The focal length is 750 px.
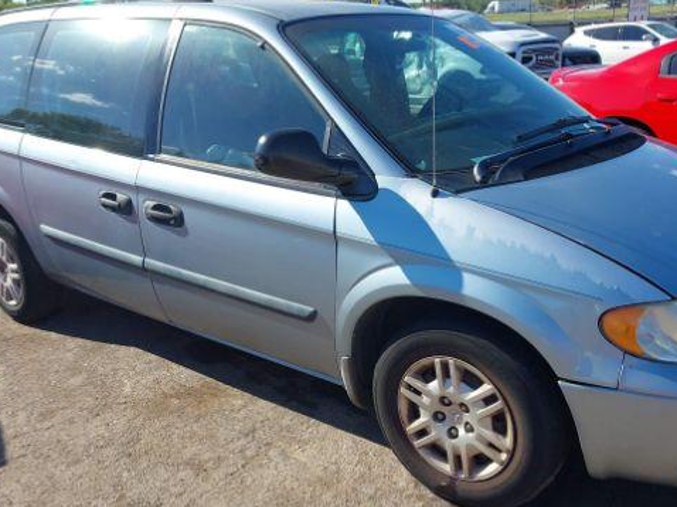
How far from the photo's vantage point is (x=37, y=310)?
464cm

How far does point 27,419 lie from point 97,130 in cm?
143

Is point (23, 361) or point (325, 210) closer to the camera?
point (325, 210)

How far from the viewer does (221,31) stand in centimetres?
329

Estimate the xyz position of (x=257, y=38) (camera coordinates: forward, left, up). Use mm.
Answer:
(3153, 337, 892)

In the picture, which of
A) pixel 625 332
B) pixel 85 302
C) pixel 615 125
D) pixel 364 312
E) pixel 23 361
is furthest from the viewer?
pixel 85 302

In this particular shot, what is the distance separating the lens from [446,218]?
101 inches

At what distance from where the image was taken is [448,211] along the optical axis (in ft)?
8.43

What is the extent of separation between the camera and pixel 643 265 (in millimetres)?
2278

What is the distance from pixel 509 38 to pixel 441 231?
13.6m

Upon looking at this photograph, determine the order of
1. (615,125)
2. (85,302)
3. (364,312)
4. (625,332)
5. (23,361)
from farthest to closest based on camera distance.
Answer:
(85,302), (23,361), (615,125), (364,312), (625,332)

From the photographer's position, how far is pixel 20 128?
420 centimetres

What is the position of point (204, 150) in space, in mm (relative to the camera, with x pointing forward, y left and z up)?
(3301, 580, 446)

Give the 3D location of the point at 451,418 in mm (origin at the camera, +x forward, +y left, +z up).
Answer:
(2674, -403, -590)

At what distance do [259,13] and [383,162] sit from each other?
0.98 meters

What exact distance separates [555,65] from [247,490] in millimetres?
14284

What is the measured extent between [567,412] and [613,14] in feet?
157

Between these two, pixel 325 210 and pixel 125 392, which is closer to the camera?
pixel 325 210

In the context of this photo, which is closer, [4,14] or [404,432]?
[404,432]

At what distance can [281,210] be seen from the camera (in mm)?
2949

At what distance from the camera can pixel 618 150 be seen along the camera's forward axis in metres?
3.14

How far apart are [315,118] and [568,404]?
1.43 metres

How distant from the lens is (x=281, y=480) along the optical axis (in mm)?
3033
